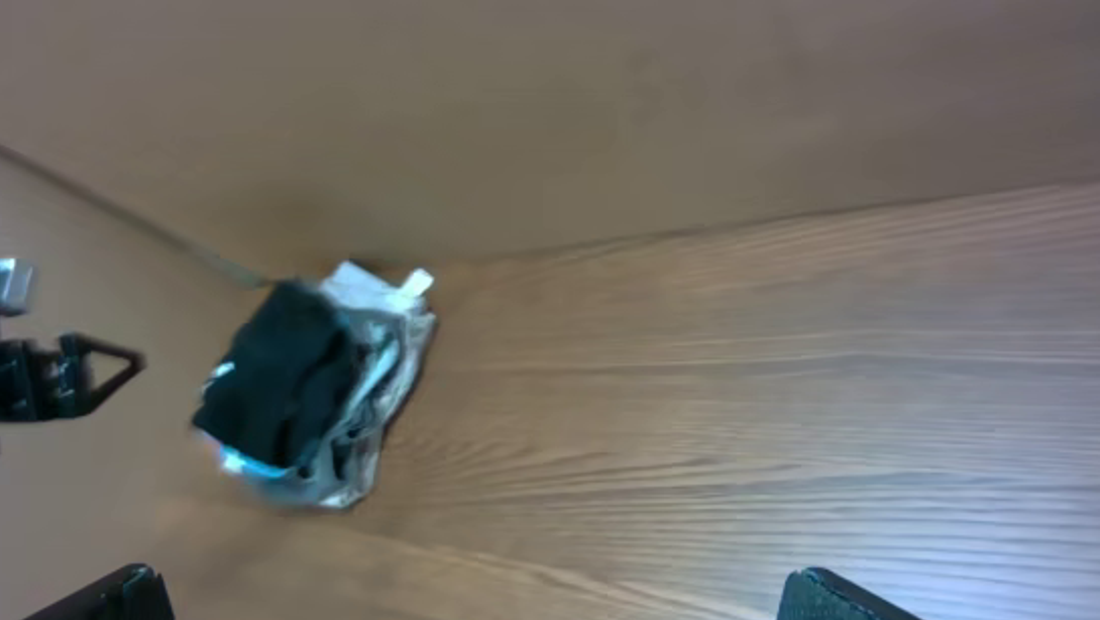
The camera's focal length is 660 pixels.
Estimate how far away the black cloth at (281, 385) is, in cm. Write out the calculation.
Physical size ≈ 20.2 cm
Endpoints: (245, 453), (326, 302)
Size in the image = sqrt((326 - 245)^2 + (453 - 302)^2) = 171 px
Distance = focal length * physical size / size in the image = 660 * 20.2 / 171 = 78.0 cm
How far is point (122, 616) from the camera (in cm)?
8.3
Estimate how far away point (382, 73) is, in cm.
58.4
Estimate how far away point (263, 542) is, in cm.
86.3
